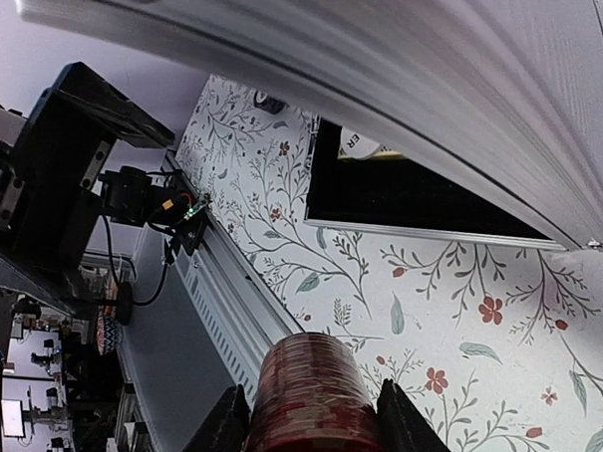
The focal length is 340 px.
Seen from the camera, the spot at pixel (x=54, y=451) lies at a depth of 230.1 centimetres.
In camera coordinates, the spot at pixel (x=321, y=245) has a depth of 31.4 centimetres.
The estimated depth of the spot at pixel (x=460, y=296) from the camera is 20.8 centimetres.
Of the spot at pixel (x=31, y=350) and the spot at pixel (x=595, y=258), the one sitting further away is the spot at pixel (x=31, y=350).
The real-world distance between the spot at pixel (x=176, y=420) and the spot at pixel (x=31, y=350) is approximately 387.9 centimetres.
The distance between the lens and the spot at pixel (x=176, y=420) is 48.6 centimetres.
